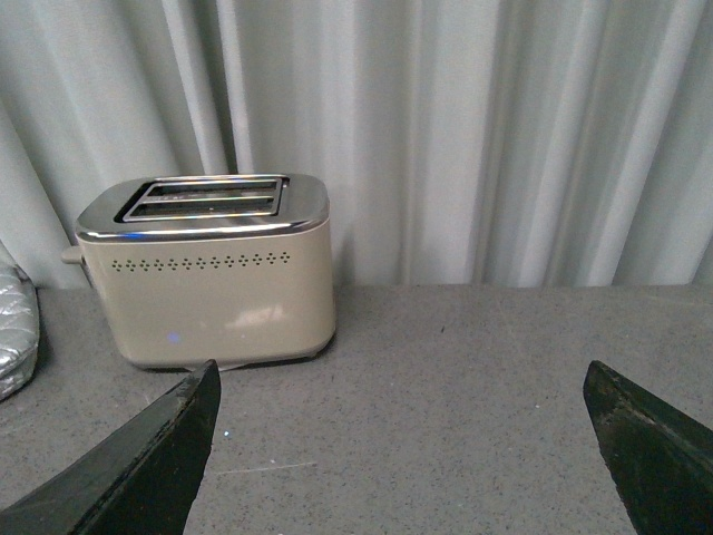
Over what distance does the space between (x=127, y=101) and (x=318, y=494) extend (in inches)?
18.90

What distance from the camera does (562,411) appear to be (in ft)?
1.465

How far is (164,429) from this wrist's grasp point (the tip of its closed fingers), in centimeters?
4.8

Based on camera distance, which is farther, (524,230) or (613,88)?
(524,230)

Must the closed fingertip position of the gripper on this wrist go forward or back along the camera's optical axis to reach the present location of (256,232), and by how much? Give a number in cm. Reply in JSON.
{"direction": "forward", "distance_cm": 31.4}

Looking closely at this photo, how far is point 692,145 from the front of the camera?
564 millimetres

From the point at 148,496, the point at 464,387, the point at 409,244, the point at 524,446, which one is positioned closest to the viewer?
the point at 148,496

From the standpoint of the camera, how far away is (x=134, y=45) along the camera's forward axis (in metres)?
0.510

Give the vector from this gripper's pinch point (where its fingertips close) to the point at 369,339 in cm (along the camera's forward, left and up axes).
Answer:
(44.8, -0.7, -5.9)

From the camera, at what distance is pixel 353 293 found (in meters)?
0.640

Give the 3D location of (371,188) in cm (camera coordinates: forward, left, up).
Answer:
(60.8, -2.0, 11.5)

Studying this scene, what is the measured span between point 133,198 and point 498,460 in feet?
1.474

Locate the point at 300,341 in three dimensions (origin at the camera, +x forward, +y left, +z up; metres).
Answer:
(0.490, 0.063, -0.076)

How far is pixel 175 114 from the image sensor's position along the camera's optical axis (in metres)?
0.565

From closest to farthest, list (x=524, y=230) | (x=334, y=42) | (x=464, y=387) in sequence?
1. (x=464, y=387)
2. (x=334, y=42)
3. (x=524, y=230)

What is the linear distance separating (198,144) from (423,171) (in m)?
0.302

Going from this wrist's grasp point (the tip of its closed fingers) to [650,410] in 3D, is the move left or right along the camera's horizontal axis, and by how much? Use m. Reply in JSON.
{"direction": "right", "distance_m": 0.046}

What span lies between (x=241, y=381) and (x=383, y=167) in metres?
0.332

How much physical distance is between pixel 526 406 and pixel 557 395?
41 mm

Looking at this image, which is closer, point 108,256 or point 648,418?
point 648,418

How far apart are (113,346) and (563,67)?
0.635 meters

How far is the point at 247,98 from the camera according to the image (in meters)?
0.554

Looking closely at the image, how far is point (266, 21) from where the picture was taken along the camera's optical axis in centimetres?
53.2

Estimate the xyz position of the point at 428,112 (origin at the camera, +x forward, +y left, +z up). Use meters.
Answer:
(0.576, -0.093, 0.210)

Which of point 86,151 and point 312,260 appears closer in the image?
point 312,260

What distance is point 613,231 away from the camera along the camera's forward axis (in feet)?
1.986

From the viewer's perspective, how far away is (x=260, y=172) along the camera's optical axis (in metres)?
0.609
